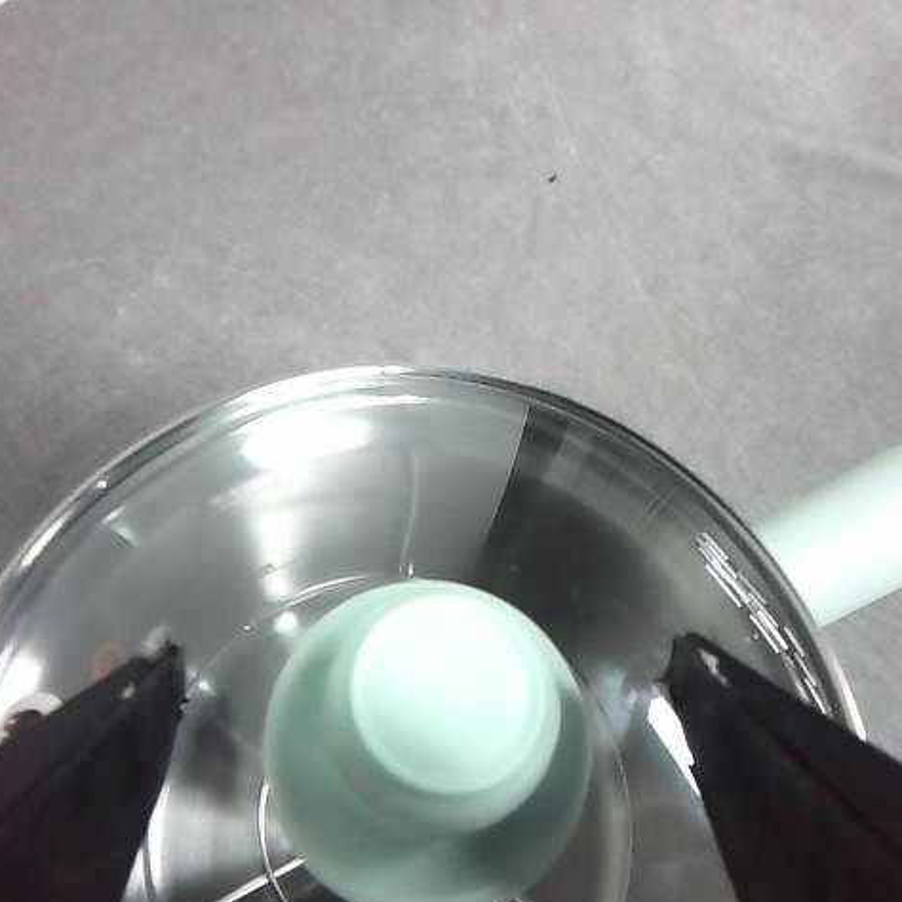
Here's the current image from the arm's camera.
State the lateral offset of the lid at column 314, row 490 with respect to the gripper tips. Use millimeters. Left: 26 mm
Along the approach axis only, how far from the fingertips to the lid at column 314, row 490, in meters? 0.066 m
